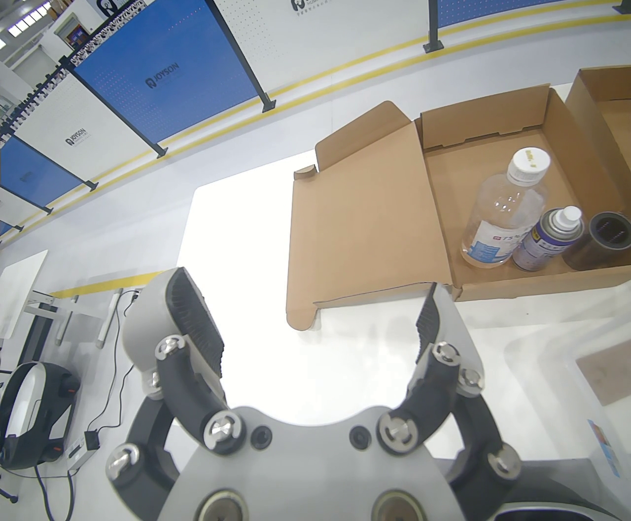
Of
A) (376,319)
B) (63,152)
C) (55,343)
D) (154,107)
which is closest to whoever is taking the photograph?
(376,319)

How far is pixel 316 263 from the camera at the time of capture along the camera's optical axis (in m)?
0.428

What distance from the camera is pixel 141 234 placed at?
7.105 ft

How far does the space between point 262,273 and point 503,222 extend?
0.394 m

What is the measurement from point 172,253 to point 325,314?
1897 mm

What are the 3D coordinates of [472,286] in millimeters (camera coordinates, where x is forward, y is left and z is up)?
(280, -195, -19)

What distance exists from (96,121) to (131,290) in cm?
202.0

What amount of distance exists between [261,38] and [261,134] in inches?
27.92

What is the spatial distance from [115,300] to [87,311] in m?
0.252

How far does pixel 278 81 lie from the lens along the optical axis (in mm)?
2095

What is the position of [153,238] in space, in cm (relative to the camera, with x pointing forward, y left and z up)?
(207.1, 142.4, 28.8)

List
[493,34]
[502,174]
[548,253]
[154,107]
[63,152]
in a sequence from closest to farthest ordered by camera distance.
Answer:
[502,174], [548,253], [493,34], [154,107], [63,152]

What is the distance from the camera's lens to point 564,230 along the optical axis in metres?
0.232

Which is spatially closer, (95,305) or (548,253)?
(548,253)

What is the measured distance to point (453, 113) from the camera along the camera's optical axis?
0.386m

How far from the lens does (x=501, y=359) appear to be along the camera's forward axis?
295 mm

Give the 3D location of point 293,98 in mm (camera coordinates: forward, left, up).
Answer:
(2123, 171, 1586)

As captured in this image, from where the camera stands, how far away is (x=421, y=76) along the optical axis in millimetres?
1650

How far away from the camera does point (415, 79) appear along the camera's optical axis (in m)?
1.657

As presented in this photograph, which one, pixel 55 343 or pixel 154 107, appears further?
pixel 154 107

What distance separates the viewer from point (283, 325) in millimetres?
425

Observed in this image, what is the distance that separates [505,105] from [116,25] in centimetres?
275.7

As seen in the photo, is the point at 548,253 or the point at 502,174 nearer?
the point at 502,174
